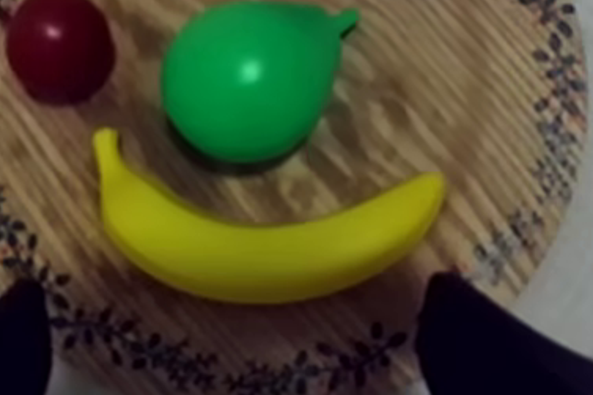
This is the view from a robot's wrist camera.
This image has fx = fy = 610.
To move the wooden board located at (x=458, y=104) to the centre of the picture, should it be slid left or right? Left
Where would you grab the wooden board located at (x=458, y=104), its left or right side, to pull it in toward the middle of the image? Left
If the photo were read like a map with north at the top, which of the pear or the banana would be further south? The banana
